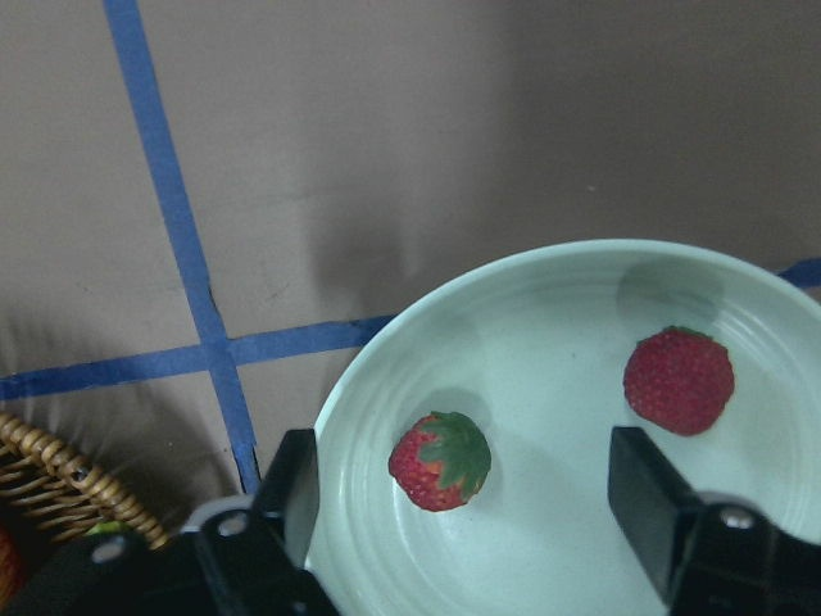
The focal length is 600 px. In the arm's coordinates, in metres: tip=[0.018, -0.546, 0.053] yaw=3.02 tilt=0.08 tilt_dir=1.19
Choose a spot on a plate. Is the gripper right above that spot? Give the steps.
Plate: at (522, 343)
Spot straight below the gripper: (460, 381)
Offset right in the image: about 0.021 m
Offset up in the image: about 0.014 m
Image right, in the arm's axes = (cos(yaw), sin(yaw)) = (cos(3.02), sin(3.02)) = (-0.993, 0.121)
Image up, in the arm's axes = (-sin(yaw), cos(yaw)) = (-0.121, -0.993)
Move = offset right * image right + offset up * image up = 0.021 * (-0.993, 0.121) + 0.014 * (-0.121, -0.993) = (-0.023, -0.011) m
Target = tip + move = (0.018, -0.546) + (-0.023, -0.011) = (-0.005, -0.557) m
Distance to move = sqrt((-0.023)^2 + (-0.011)^2) = 0.025 m
Lined up (within 0.02 m)? 0.025 >= 0.02, so no
